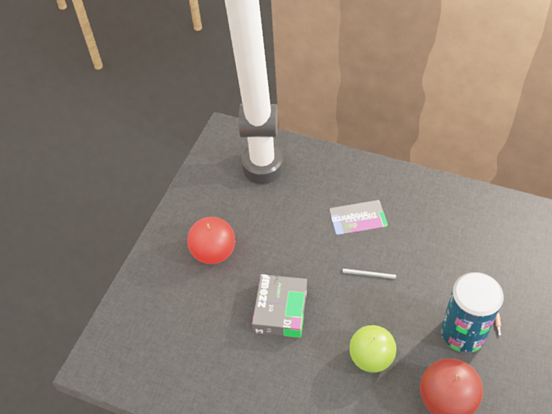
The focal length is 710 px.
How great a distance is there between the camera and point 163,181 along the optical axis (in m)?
2.121

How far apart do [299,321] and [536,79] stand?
0.737 meters

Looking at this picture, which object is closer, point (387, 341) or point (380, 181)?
point (387, 341)

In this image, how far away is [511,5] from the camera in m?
1.291

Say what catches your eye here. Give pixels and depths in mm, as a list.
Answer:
- card [358,217]: 1170 mm
- can [471,312]: 927 mm
- box [279,306]: 1048 mm

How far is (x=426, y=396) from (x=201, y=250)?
0.394 meters

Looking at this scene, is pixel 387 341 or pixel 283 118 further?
pixel 283 118

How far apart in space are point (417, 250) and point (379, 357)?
22.6cm

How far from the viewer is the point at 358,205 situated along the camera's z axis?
1.184m

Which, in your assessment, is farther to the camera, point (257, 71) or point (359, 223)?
point (359, 223)

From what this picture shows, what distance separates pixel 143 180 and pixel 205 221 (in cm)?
107.4

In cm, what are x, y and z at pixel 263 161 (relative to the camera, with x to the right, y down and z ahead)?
(-2.2, -7.6, 119.2)

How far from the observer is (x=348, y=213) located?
117.6 centimetres

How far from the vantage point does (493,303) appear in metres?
0.930

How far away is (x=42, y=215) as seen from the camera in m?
2.066

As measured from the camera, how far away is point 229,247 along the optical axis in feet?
3.598

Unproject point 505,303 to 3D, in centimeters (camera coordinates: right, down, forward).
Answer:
(34.6, 14.6, 106.5)

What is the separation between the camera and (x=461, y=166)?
1671 millimetres
